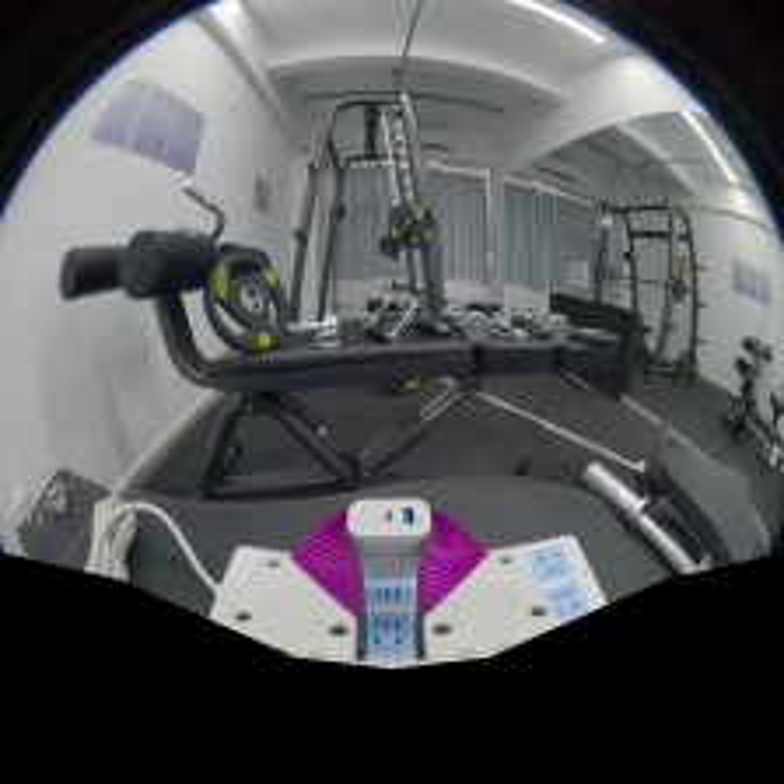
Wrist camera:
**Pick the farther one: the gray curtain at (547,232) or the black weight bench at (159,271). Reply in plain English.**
Between the gray curtain at (547,232) and the black weight bench at (159,271), the object deeper in the scene is the gray curtain.

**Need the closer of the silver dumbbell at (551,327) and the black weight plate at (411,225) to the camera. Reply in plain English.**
The nearer to the camera, of the silver dumbbell at (551,327) and the black weight plate at (411,225), is the silver dumbbell.

